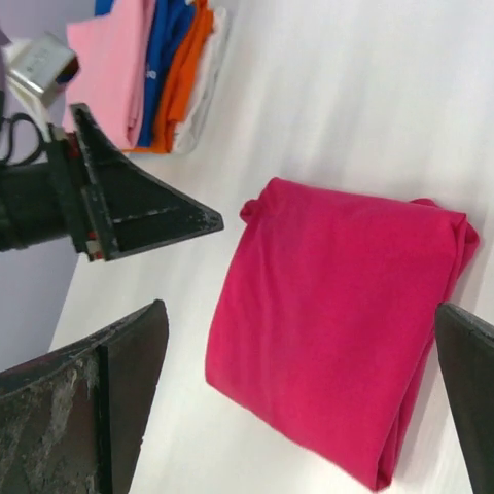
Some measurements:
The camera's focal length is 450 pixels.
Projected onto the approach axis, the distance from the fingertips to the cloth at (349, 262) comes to 5.4 inches.
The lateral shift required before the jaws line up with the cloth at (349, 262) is 1.3 inches right.
